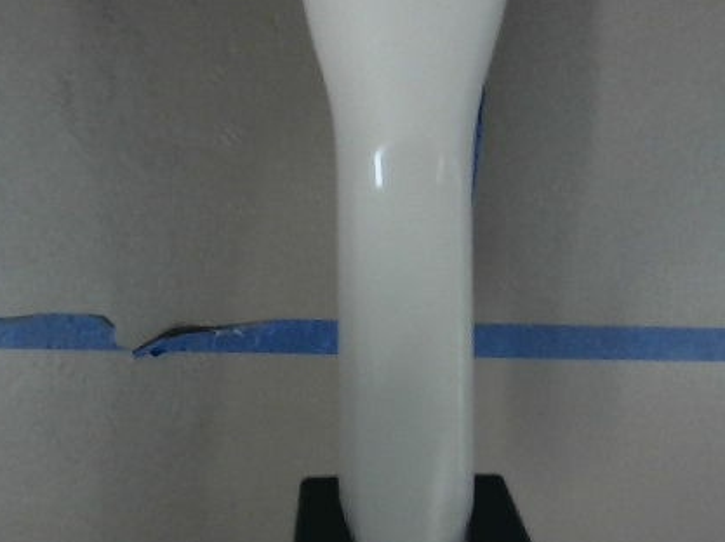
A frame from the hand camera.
Depth to the surface at (x=237, y=49), please. Measure in centimeters. -> 18.1
which is deeper the surface at (x=139, y=520) or the surface at (x=353, y=495) -> surface at (x=139, y=520)
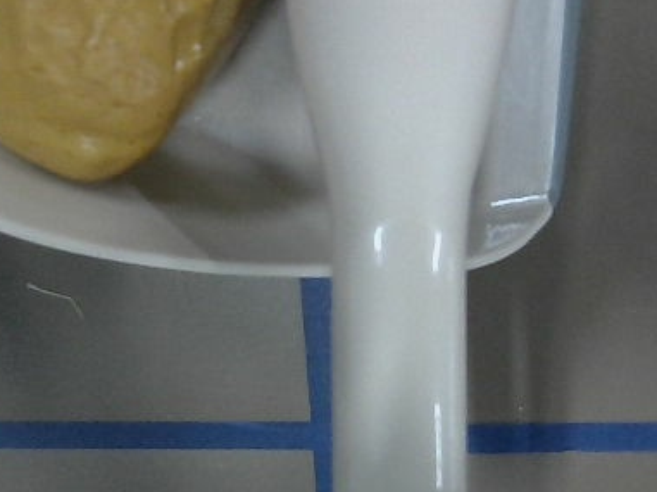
Depth to the surface at (x=249, y=411), please. Measure in centimeters. -> 22.9
which is deeper the surface at (x=128, y=397) or the surface at (x=442, y=183) -> surface at (x=128, y=397)
